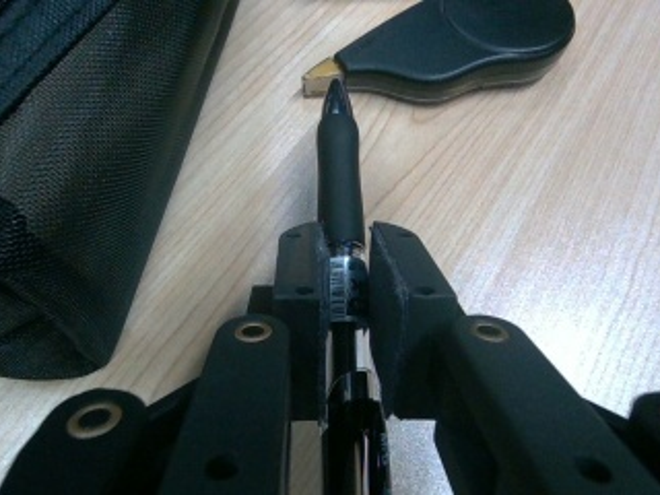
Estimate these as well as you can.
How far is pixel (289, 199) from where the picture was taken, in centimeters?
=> 14.2cm.
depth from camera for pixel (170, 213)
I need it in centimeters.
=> 13.6cm.
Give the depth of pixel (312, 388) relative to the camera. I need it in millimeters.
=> 82mm.
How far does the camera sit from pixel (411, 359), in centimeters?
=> 8.1cm.
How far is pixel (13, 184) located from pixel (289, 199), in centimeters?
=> 8.3cm.
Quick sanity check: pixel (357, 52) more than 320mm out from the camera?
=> Nope.
